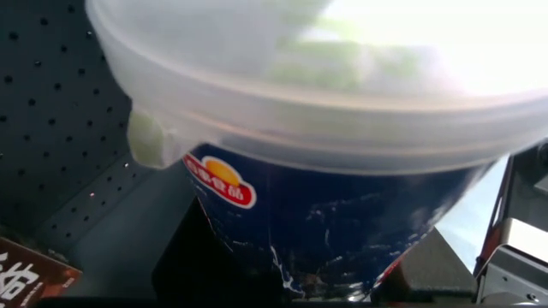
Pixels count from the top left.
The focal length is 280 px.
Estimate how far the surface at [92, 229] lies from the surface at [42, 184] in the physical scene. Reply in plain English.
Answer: The surface at [92, 229] lies at a distance from the surface at [42, 184] of about 0.086 meters.
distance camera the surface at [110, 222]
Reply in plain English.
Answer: The camera sees the surface at [110, 222] at a depth of 0.346 meters.
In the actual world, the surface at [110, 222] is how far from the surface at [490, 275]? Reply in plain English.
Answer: Measured point to point, the surface at [110, 222] and the surface at [490, 275] are 0.583 meters apart.
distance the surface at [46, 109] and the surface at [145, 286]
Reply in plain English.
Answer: The real-world distance between the surface at [46, 109] and the surface at [145, 286] is approximately 0.202 meters.
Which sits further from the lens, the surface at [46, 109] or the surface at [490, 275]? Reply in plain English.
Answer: Of the surface at [490, 275] and the surface at [46, 109], the one with the larger depth is the surface at [490, 275].
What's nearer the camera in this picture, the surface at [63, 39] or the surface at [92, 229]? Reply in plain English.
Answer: Of the surface at [63, 39] and the surface at [92, 229], the camera is closer to the surface at [63, 39].
